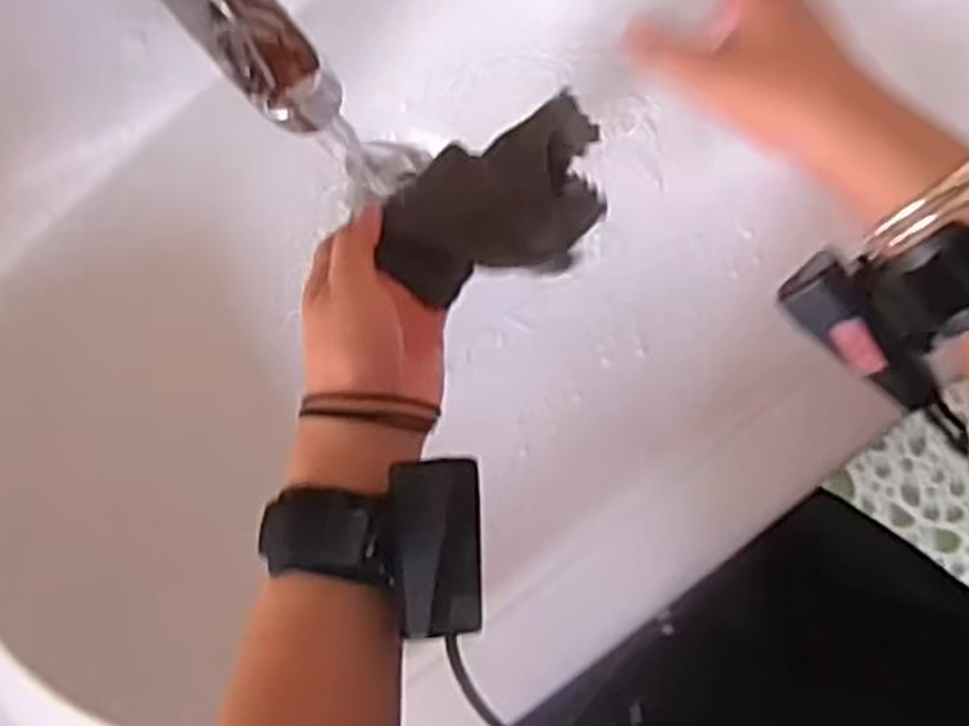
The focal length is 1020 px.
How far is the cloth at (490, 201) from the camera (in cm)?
52.7
